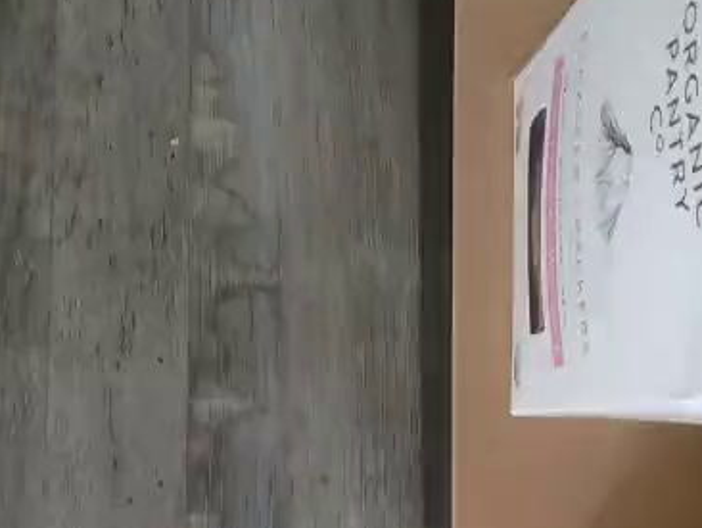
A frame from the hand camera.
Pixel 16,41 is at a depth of 0.440m.
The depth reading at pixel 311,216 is 0.441m.
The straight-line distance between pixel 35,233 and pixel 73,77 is 0.061m.
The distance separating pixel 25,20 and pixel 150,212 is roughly 0.086m.
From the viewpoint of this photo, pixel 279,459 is 0.440m away.
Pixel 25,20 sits 0.440m from the camera.
